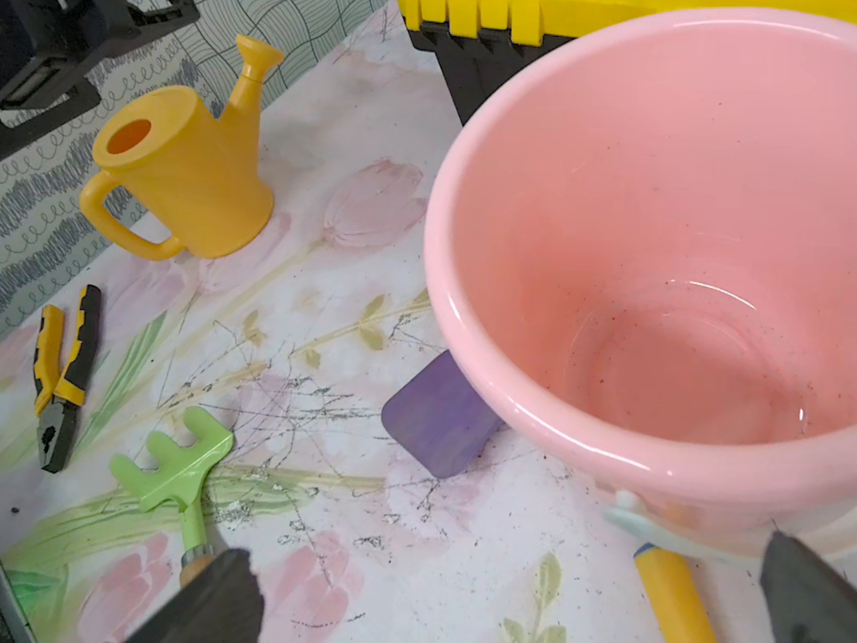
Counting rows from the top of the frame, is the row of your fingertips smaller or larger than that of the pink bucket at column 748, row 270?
larger
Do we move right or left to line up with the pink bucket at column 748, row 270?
right
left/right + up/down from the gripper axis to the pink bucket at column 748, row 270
right 15.1 cm and down 6.4 cm
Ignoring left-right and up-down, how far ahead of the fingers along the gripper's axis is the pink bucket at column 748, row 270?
approx. 24.0 cm
